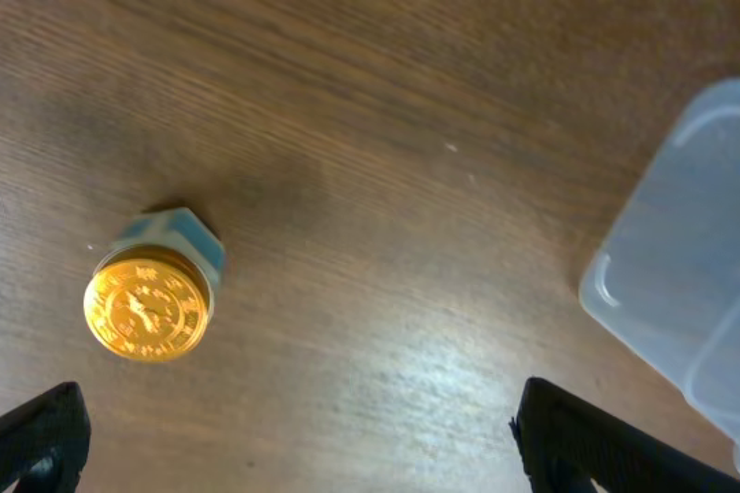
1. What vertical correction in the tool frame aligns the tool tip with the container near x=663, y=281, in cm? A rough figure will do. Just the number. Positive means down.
4
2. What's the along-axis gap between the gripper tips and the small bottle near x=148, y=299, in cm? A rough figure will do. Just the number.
5
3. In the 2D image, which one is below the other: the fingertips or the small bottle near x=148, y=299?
the fingertips
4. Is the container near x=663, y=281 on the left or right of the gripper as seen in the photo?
right
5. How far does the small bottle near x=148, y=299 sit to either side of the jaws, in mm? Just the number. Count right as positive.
-48
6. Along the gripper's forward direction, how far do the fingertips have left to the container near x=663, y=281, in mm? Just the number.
120
